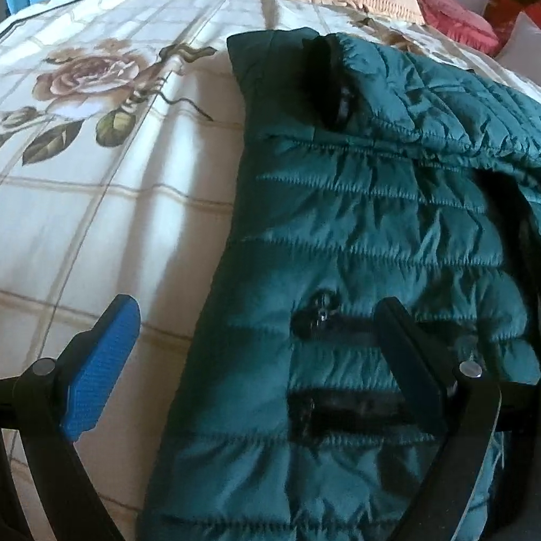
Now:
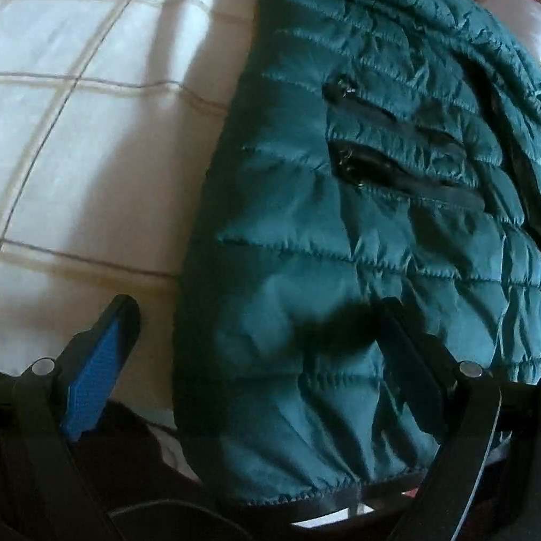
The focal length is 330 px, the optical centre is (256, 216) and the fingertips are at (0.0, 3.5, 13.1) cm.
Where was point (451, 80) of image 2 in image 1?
[468, 228]
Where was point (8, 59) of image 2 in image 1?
out of view
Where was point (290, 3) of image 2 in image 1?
[265, 184]
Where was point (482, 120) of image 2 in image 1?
[504, 274]
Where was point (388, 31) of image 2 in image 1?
[391, 183]
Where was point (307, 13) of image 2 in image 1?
[285, 196]
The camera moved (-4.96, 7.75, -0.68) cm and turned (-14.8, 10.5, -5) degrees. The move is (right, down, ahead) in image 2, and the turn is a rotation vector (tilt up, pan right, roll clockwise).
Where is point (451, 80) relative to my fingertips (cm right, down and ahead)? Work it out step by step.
Match in image 1: (468, 228)
Lens distortion: too large to triangulate
Depth ≈ 21.6 cm
Right of the camera ≈ 15.7 cm
Down from the camera ≈ -11.0 cm
Offset = (right, down, depth) - fingertips = (15.7, -11.0, 21.6) - (0.0, 3.5, 13.1) = (15.7, -14.5, 8.5) cm
Is that point where the fingertips would close? no
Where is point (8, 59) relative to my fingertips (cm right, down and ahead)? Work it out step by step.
Match in image 1: out of view, so can't triangulate
Depth ≈ 14.4 cm
Right of the camera ≈ -15.3 cm
Down from the camera ≈ -9.7 cm
Offset = (right, down, depth) - fingertips = (-15.3, -9.7, 14.4) - (0.0, 3.5, 13.1) = (-15.3, -13.2, 1.3) cm
Is that point where the fingertips would close? no
